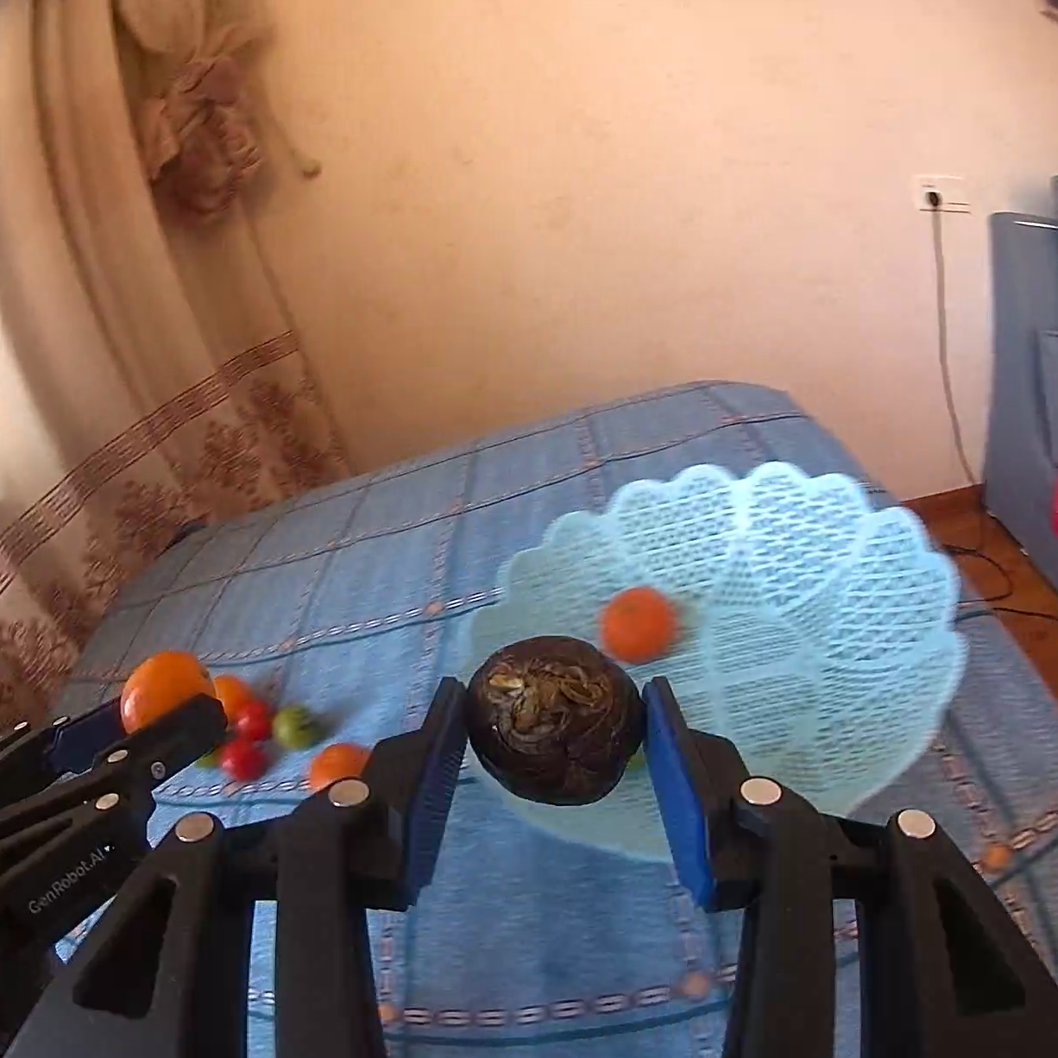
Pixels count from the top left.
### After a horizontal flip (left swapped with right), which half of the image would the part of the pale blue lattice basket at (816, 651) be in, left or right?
left

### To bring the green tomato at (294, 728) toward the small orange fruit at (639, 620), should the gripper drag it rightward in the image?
yes

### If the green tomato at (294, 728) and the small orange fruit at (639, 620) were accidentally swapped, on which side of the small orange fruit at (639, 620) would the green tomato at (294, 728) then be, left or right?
right

